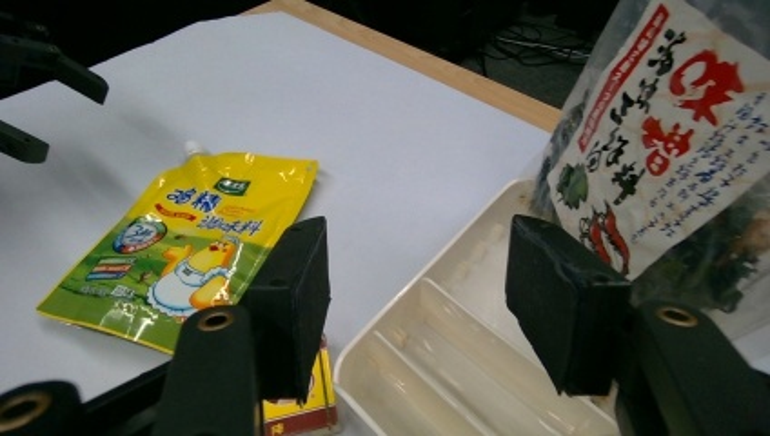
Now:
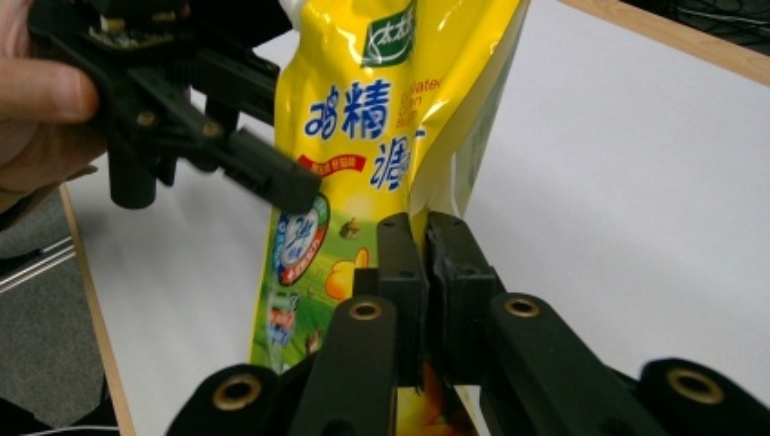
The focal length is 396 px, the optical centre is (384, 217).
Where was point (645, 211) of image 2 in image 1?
[348, 160]
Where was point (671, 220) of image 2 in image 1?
[362, 163]
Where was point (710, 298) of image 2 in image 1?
[373, 203]
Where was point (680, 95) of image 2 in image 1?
[388, 89]
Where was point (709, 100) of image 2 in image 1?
[404, 91]
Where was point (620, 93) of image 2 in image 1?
[351, 90]
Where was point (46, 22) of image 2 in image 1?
out of view
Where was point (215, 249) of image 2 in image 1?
[33, 219]
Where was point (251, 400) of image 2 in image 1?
on the gripper
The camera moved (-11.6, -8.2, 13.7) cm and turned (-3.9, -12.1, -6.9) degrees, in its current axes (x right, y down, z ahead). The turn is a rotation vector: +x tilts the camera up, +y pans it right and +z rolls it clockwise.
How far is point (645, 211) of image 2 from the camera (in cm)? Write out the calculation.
Same point in image 1: (348, 160)
Lens distortion: small
Corrected for the turn = (348, 160) rotated by (3.9, 12.1, 6.9) degrees = (441, 133)
Disparity in x = 441 - 645 = -204 px
Pixels from centre = 441 - 384 = 57 px
Depth = (focal length · move right - pixels from centre · move ahead) / disparity = (396 · (-11.6) - 57 · 13.7) / (-204) = (-4593.6 - 780.9) / (-204) = -5374.5 / (-204) = 26.3 cm
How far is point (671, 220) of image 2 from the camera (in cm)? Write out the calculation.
Same point in image 1: (362, 163)
Lens distortion: small
Corrected for the turn = (362, 163) rotated by (3.9, 12.1, 6.9) degrees = (455, 137)
Disparity in x = 455 - 671 = -216 px
Pixels from centre = 455 - 384 = 71 px
Depth = (focal length · move right - pixels from centre · move ahead) / disparity = (396 · (-11.6) - 71 · 13.7) / (-216) = (-4593.6 - 972.7) / (-216) = -5566.3 / (-216) = 25.8 cm
